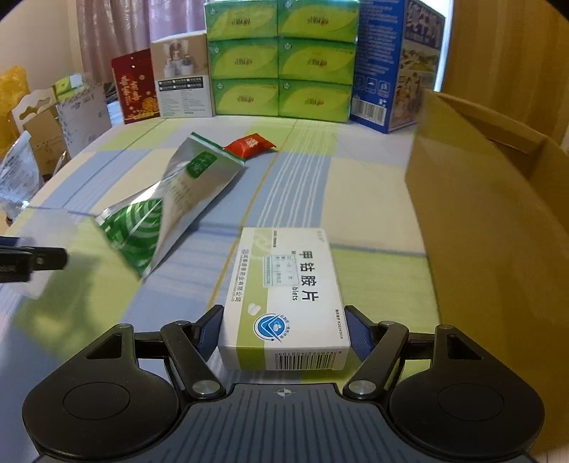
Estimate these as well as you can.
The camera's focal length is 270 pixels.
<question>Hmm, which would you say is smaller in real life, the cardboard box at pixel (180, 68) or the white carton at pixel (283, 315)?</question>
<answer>white carton</answer>
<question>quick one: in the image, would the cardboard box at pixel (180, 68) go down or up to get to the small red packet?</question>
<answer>down</answer>
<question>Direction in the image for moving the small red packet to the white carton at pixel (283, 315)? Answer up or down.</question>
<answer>down</answer>
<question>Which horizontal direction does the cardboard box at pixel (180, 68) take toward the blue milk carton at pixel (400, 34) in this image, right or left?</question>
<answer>right</answer>
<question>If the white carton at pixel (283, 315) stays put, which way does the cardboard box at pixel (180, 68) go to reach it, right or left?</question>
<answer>right</answer>
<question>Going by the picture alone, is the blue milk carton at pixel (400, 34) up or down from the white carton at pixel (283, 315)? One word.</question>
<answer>up</answer>
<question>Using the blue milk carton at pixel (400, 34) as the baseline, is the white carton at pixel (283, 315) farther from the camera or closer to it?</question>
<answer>closer</answer>
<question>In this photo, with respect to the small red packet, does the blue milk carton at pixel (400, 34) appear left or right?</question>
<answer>right</answer>
